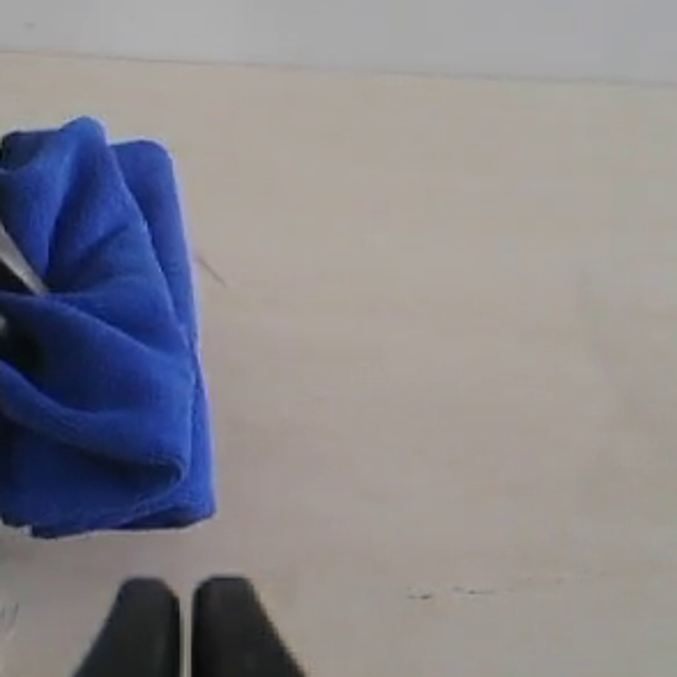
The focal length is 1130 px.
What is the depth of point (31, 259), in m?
0.307
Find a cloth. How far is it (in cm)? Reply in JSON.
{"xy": [93, 358], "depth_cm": 29.4}
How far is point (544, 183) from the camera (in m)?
0.550
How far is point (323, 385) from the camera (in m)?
0.420
